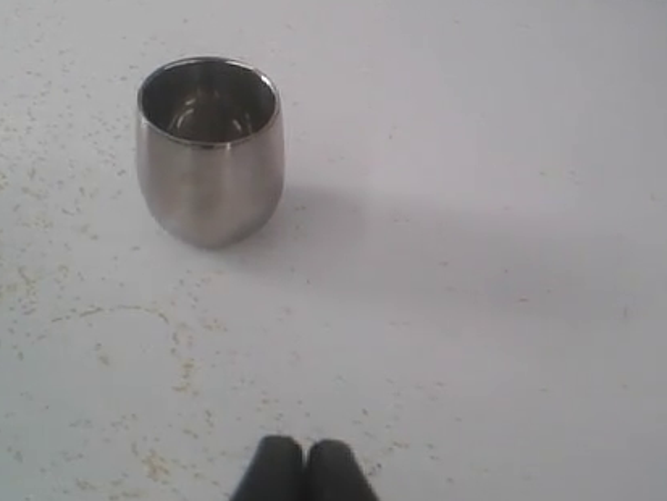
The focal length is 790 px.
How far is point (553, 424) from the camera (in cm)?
35.8
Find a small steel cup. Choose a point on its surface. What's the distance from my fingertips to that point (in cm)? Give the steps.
Where the fingertips would meet: pixel (301, 497), depth: about 12.0 cm
Small steel cup: pixel (189, 113), depth: about 40.1 cm
Ahead = object depth - fingertip depth = 40.1 - 12.0 = 28.1 cm
Right of the fingertips: about -5.7 cm
Down from the fingertips: about -11.8 cm
Total distance = sqrt(ahead^2 + right^2 + down^2) = sqrt(28.1^2 + (-5.7)^2 + (-11.8)^2) = 31.0 cm
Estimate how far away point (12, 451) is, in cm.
33.6
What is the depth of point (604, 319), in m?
0.40
